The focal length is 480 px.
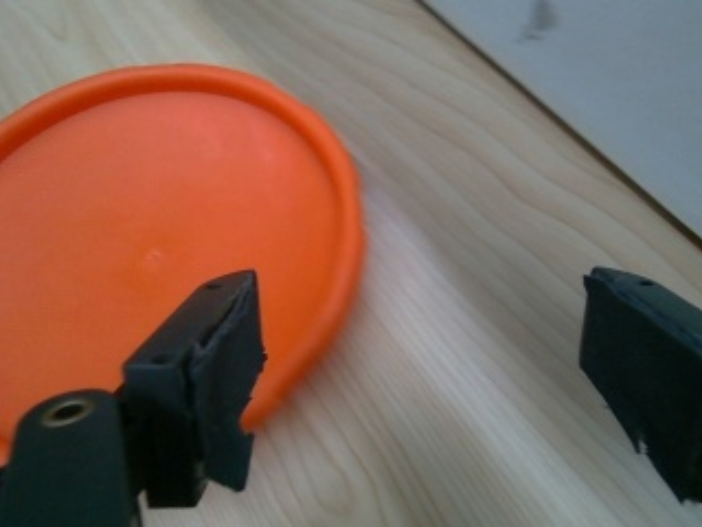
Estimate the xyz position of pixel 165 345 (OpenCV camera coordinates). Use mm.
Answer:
(-27, 12, 71)

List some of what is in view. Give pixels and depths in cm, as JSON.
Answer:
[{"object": "fabric bin", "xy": [674, 121], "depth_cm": 14.0}, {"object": "orange disc", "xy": [123, 231], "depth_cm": 18.0}]

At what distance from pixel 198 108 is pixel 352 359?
0.387ft

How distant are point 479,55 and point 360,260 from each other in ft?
0.38

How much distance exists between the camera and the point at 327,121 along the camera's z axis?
0.20 metres

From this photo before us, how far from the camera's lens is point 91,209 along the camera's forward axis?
18.4 cm

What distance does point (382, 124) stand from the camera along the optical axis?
195 millimetres

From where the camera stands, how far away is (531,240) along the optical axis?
0.17 m

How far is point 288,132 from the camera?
0.18 m

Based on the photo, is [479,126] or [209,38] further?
[209,38]

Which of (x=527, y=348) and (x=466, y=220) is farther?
(x=466, y=220)

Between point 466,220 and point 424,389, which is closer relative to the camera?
point 424,389

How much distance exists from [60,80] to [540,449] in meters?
0.25

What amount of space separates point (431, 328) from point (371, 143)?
0.08 metres

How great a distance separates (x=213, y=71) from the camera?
19.2 cm

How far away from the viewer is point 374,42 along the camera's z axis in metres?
0.22

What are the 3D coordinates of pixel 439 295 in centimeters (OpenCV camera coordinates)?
(3.0, 1.1, 16.0)

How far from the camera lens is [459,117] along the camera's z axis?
19.3cm
